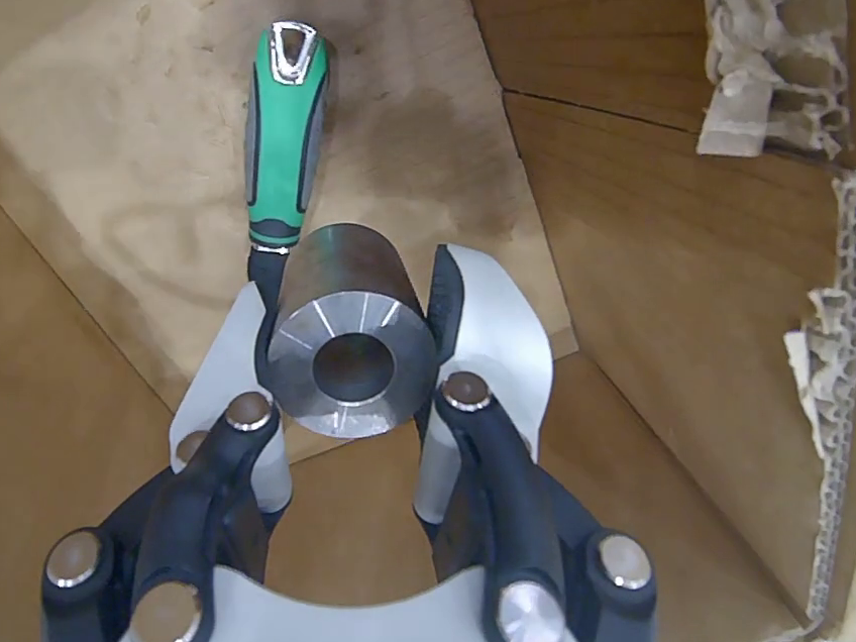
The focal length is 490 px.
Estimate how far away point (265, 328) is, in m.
0.11
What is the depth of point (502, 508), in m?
0.07
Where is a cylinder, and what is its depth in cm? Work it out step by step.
Pixel: (346, 360)
Edge pixels: (274, 331), (429, 331)
Size in the image = 429 - 274 = 155 px
Real size ≈ 3.1 cm
Depth = focal length * real size / size in the image = 490 * 3.1 / 155 = 9.8 cm
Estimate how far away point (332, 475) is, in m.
0.27
